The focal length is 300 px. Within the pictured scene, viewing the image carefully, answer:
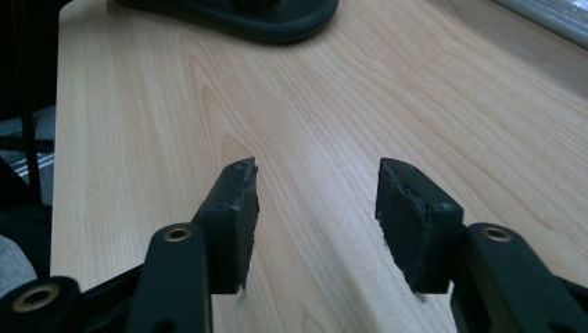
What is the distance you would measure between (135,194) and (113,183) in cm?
2.2

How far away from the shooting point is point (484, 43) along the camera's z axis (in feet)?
0.75

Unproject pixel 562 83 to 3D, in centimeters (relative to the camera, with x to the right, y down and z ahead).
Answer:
(17.8, -5.4, 19.8)

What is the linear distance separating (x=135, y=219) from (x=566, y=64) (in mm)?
305

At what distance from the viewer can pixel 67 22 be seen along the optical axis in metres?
0.34

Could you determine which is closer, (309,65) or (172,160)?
(172,160)

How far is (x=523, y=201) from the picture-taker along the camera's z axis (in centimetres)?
15.9

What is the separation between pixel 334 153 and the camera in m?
0.19

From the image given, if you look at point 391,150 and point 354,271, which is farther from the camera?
point 391,150

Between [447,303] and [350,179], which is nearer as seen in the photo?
[447,303]

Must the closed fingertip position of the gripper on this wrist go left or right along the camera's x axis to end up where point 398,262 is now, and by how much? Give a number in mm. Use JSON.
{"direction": "right", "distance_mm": 22}

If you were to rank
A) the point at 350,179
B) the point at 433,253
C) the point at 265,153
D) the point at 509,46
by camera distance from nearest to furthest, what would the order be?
the point at 433,253
the point at 350,179
the point at 265,153
the point at 509,46

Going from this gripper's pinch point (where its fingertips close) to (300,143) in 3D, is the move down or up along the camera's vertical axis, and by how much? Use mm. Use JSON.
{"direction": "up", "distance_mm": 22}

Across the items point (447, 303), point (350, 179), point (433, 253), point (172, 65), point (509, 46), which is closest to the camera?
point (433, 253)

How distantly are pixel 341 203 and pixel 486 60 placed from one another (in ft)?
0.52

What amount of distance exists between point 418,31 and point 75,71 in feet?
1.04

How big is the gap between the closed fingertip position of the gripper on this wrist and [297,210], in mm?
67

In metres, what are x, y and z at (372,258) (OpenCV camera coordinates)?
(0.041, 0.048, 0.155)

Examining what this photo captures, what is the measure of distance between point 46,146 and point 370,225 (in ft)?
4.56

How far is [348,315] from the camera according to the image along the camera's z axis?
142mm

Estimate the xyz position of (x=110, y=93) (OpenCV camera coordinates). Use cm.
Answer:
(-16.0, -6.3, 26.2)

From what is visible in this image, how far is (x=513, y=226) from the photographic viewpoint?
6.02 inches

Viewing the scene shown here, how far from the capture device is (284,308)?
148 millimetres

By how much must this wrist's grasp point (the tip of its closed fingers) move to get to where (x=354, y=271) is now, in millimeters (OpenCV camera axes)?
(22, 47, 41)

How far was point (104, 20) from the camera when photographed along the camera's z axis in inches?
13.18

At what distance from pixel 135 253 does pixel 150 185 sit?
0.05 metres

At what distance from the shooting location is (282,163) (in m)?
0.20
